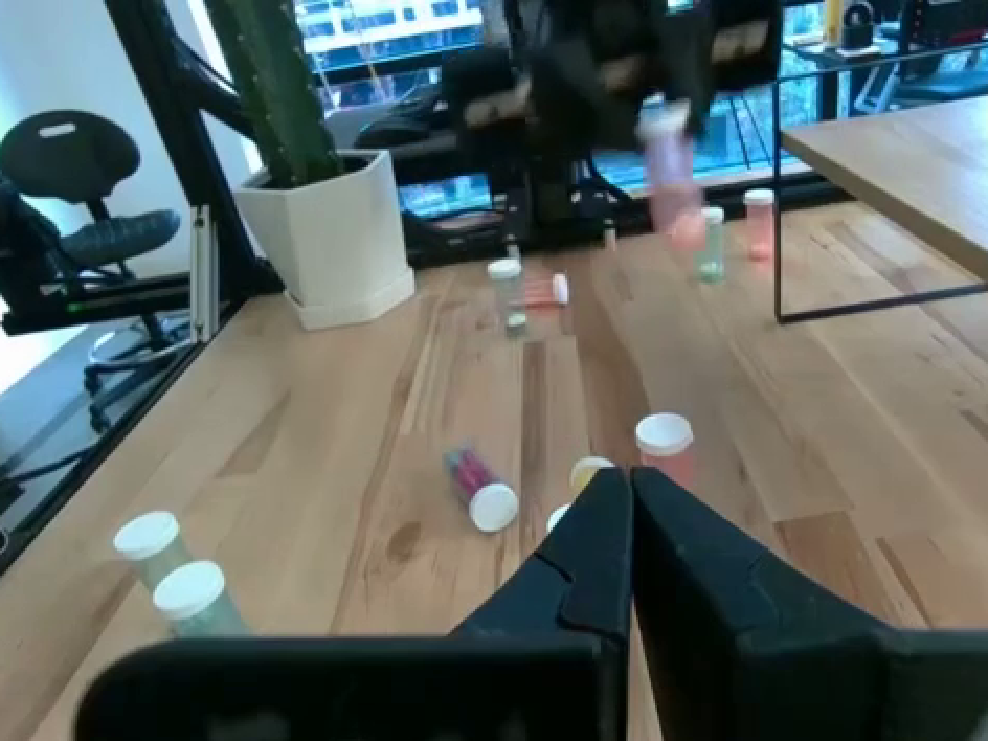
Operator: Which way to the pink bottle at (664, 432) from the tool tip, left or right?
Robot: right
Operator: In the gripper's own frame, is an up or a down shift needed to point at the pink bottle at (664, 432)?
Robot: down
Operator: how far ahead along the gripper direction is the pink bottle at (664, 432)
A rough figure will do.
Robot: 203 millimetres
